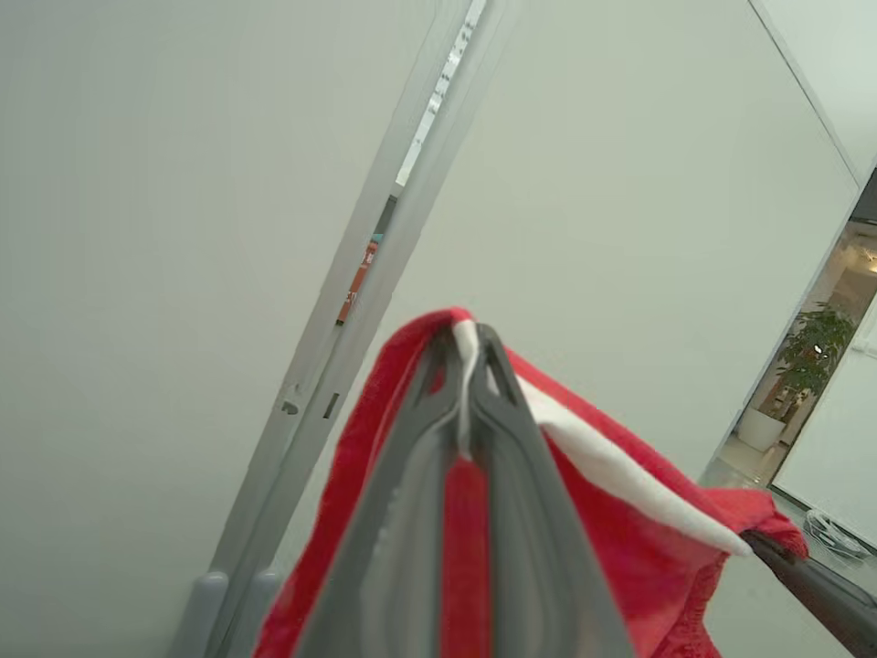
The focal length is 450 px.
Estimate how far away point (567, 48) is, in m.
0.519
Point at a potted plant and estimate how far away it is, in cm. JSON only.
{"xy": [821, 332], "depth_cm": 360.7}
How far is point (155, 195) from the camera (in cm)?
38.8
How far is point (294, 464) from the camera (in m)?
0.544
